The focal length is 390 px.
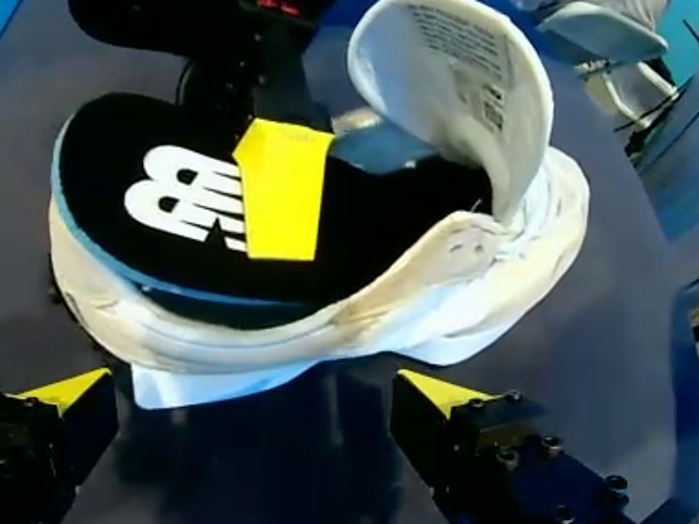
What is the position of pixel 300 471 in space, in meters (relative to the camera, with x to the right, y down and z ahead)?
(-0.018, 0.103, 0.171)

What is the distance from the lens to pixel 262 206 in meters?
0.106

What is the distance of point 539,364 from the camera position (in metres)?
0.221

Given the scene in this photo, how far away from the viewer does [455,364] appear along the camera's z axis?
0.687ft

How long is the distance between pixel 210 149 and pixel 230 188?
0.60 inches

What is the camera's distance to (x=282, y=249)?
4.28 inches

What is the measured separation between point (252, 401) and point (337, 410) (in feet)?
0.139

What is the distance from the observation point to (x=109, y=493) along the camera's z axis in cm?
14.2

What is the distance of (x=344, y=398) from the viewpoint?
0.624 feet

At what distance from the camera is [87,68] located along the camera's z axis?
0.236 m

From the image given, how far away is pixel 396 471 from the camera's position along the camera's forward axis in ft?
0.594

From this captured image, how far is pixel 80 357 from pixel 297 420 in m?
0.118

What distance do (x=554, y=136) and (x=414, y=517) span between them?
12.41 inches

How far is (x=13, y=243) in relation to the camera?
0.568ft

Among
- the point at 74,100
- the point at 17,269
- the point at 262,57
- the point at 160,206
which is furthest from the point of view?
the point at 74,100

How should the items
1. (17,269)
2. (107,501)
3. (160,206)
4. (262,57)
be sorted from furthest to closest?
(17,269) → (107,501) → (262,57) → (160,206)

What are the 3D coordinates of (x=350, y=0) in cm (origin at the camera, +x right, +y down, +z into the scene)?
(1.5, -26.1, 33.3)

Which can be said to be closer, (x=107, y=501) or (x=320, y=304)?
(x=320, y=304)

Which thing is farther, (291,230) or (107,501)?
(107,501)

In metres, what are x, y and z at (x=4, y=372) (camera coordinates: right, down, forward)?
(-0.183, 0.068, 0.146)

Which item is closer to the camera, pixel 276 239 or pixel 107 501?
pixel 276 239

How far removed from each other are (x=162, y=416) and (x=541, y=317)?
23.0cm

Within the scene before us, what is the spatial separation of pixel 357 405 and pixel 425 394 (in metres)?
0.092
